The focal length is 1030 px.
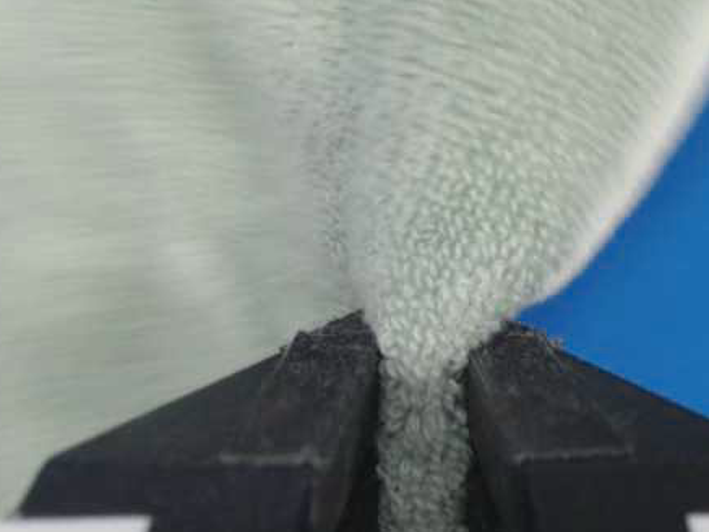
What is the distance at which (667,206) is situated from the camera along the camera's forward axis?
169 mm

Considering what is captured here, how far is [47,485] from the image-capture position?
0.305ft

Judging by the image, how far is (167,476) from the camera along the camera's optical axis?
9.6 centimetres

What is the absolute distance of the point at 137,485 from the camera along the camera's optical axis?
0.306ft

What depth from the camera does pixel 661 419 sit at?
10.9 centimetres

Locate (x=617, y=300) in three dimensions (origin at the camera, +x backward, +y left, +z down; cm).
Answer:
(-17.5, -4.5, 0.6)

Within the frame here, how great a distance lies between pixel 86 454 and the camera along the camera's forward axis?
96mm

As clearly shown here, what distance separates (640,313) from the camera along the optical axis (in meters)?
0.175

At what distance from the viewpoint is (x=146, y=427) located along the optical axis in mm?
104

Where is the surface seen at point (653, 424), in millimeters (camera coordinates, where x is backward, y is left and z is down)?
(-110, -32, 17)

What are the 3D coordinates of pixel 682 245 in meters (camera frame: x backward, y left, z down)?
(-0.170, -0.055, -0.003)

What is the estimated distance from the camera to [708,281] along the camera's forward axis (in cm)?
17.2
